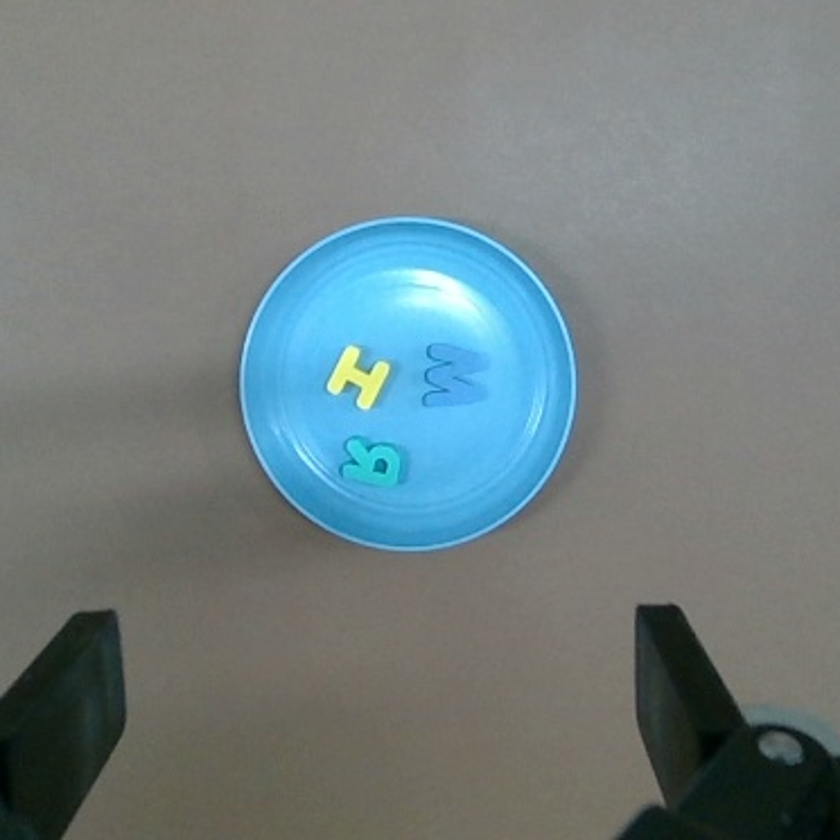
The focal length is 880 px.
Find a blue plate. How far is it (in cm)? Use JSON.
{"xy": [405, 353], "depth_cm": 52.9}
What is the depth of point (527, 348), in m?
0.524
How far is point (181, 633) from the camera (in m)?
0.550
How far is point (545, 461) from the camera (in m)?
0.516
